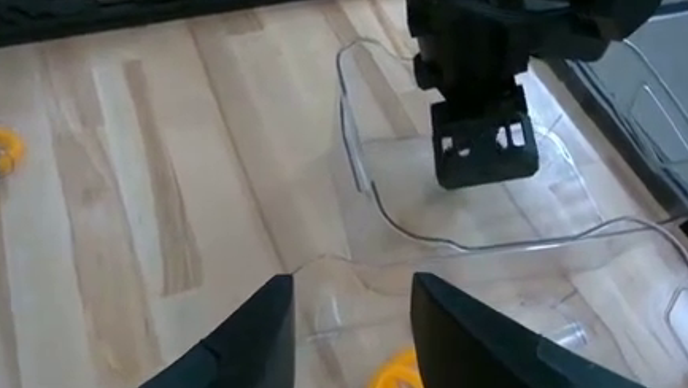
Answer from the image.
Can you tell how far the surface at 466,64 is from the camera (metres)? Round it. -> Its depth is about 0.31 m.
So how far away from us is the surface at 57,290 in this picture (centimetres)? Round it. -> Close to 35 cm.
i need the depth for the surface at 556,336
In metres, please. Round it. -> The camera is 0.40 m from the surface at 556,336.
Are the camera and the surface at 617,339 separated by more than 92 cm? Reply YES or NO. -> NO
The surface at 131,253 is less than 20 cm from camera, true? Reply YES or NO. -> NO
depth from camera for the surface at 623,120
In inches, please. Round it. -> Close to 20 in.
